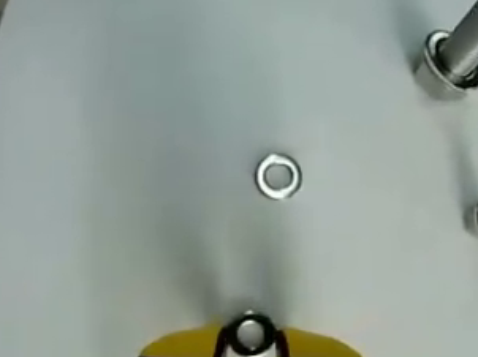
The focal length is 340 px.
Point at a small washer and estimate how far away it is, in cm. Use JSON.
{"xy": [274, 161], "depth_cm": 13.6}
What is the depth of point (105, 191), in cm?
13.5
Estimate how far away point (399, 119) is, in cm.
14.0
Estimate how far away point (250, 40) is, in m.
0.151
